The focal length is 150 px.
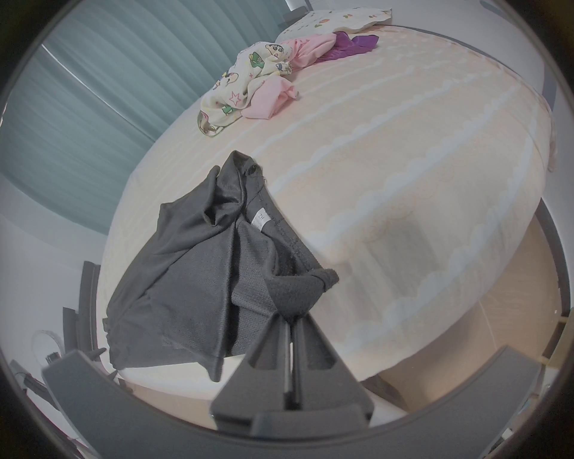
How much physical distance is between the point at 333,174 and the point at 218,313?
0.532 ft

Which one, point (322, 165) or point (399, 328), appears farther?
point (322, 165)

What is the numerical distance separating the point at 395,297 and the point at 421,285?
20 mm

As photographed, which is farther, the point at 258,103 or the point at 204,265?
the point at 258,103

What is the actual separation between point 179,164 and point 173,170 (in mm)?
23

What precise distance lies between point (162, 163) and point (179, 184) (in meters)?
0.297

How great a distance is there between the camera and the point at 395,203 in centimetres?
10.3

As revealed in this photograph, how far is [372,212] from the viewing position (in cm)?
10.9

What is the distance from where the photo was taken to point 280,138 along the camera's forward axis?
0.619ft

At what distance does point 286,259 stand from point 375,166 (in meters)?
0.111

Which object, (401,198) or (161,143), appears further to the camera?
(161,143)

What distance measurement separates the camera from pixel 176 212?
0.204 m

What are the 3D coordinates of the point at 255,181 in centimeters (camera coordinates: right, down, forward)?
(-3.4, -5.2, 16.3)

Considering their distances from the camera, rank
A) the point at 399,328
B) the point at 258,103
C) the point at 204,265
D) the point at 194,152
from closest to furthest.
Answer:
the point at 399,328, the point at 204,265, the point at 258,103, the point at 194,152

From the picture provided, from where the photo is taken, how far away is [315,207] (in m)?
0.131

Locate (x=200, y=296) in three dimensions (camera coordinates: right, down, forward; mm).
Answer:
(-84, 65, 132)

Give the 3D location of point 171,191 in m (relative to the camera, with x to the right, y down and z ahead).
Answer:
(-0.248, -0.083, 0.280)

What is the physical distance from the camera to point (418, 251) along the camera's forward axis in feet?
0.283

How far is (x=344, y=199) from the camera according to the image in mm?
123

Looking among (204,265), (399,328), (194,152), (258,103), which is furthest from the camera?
(194,152)

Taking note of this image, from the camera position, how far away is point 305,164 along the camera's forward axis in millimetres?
154

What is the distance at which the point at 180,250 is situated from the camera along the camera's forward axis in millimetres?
171

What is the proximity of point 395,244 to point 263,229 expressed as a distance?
10.4 cm
